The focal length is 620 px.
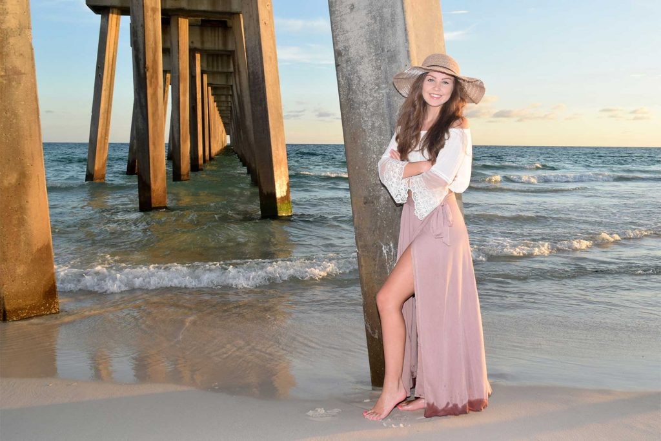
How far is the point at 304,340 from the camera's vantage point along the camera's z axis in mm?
3746

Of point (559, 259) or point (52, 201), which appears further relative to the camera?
point (52, 201)

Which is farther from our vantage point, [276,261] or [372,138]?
[276,261]

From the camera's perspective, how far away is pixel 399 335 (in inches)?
97.5

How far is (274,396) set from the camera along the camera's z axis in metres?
2.79

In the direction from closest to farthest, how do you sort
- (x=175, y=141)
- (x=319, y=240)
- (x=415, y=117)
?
(x=415, y=117)
(x=319, y=240)
(x=175, y=141)

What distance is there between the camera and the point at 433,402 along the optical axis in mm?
2396

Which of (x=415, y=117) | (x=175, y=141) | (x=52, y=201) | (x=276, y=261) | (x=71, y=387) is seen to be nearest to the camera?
(x=415, y=117)

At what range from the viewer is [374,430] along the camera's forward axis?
2355mm

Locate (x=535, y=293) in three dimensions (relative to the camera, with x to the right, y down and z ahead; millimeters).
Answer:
(1649, 587, 4992)

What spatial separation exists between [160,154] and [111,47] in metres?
4.89

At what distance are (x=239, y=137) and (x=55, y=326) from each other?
2584 cm

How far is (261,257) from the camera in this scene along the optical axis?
663 centimetres

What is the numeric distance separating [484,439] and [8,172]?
3148mm

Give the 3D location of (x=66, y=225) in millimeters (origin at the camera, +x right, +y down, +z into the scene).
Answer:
(-3880, 66, 9109)

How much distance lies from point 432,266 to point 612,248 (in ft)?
18.6

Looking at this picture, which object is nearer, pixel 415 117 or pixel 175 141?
pixel 415 117

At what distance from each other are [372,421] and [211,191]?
1189cm

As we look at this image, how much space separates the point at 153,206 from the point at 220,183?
643 centimetres

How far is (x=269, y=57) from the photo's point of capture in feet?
28.0

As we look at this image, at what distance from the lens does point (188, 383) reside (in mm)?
2992

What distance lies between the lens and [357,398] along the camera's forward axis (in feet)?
9.00

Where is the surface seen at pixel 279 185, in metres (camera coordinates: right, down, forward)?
(-0.75, -0.52, 9.17)
